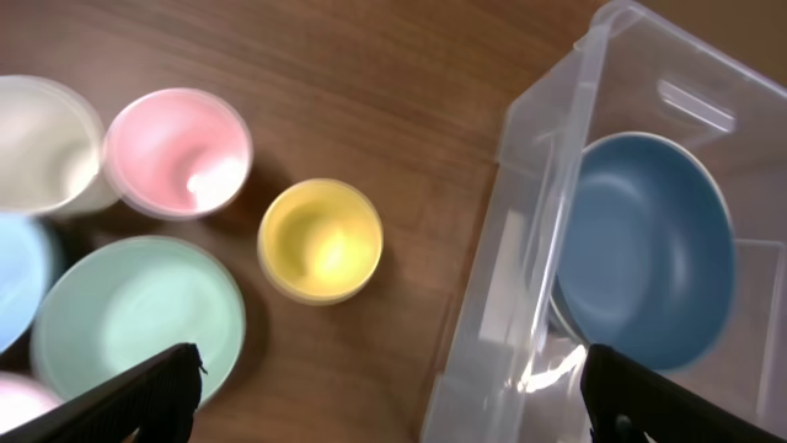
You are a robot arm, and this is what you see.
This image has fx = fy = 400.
Prompt: Hey, is the yellow cup within 0.54 m of your fingertips right now? Reply YES or NO.
Response: YES.

Prompt: What distance separates the pale pink bowl near 178,139 from the camera?
Response: 0.290 m.

Prompt: Tell me how much farther the gripper must advance to line up with the light blue bowl near 646,270.
Response: 0.259 m.

